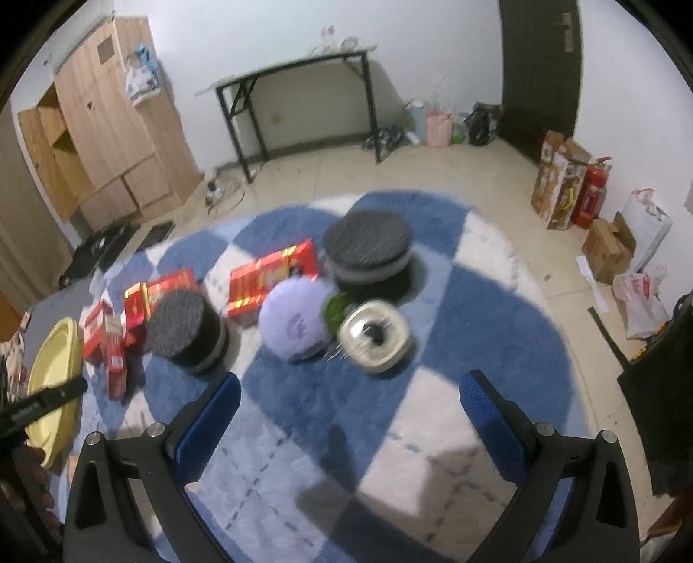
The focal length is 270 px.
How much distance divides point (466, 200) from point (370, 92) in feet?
2.46

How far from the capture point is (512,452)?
0.06 m

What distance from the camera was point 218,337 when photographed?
0.21 metres

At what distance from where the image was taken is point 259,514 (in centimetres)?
13.8

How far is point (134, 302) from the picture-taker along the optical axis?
0.731 ft

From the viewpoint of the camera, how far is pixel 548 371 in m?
0.16

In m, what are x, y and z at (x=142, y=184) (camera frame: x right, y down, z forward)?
(-1.427, -0.772, 1.347)

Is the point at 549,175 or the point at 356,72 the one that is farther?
the point at 356,72

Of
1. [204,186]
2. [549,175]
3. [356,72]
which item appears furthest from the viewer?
[204,186]

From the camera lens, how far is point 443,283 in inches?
8.70

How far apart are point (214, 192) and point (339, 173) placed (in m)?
0.82

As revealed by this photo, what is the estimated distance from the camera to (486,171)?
126.1 centimetres

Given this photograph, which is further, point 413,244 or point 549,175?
point 549,175

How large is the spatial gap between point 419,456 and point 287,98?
1977 millimetres

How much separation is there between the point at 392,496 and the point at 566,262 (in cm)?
107.4

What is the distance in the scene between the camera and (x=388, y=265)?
0.19 metres

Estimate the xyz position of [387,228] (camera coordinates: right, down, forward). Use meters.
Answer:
(0.030, -0.050, 0.199)
